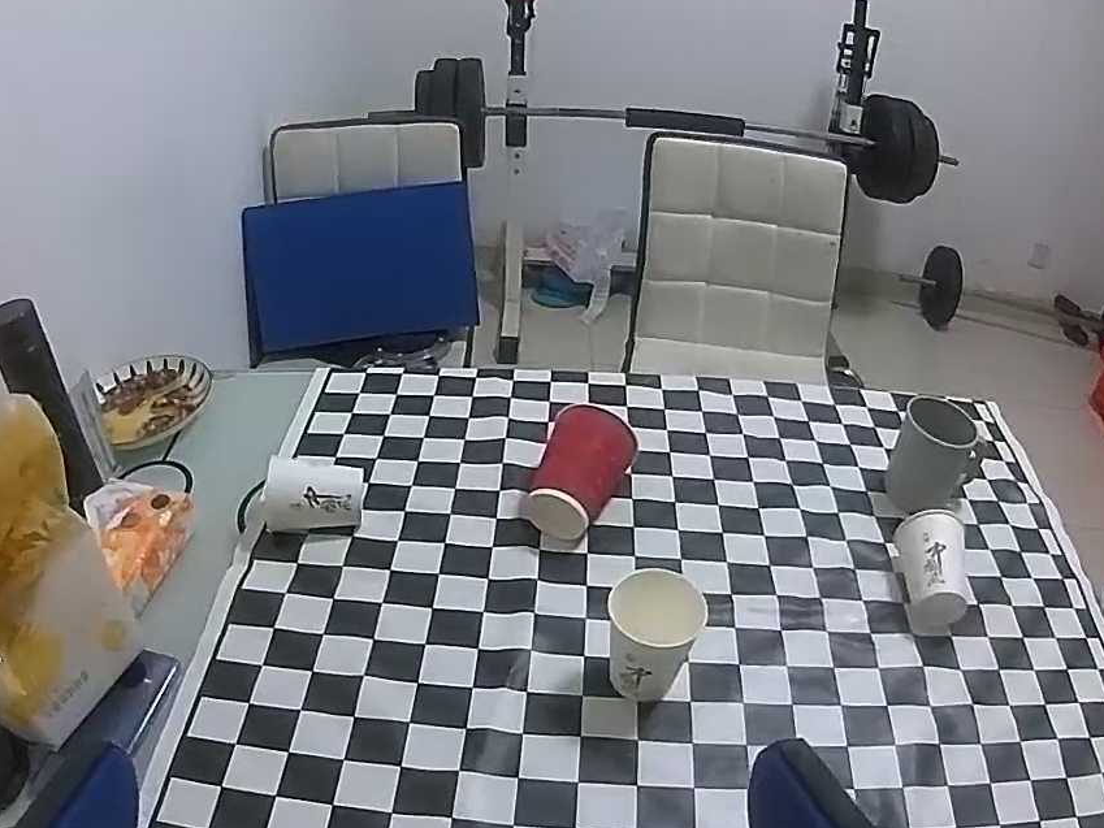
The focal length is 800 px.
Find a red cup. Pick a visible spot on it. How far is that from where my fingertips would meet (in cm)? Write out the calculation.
Where the fingertips would meet: pixel (440, 723), depth ≈ 13.1 cm
Red cup: pixel (581, 471), depth ≈ 71.3 cm
Forward = object depth − fingertip depth = 71.3 − 13.1 = 58.2 cm
Right of the fingertips ≈ 12.6 cm
Down from the fingertips ≈ -7.4 cm
Straight-line distance = √(forward² + right² + down²) = √(58.2² + 12.6² + (-7.4)²) = 60.0 cm
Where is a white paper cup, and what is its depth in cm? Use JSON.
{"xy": [654, 611], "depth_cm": 56.8}
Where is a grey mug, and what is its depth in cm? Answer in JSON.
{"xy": [936, 452], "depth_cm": 68.6}
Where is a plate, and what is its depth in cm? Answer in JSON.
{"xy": [148, 401], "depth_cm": 92.0}
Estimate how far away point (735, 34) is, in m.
1.989
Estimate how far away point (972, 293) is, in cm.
245.7
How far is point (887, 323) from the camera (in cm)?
240.7
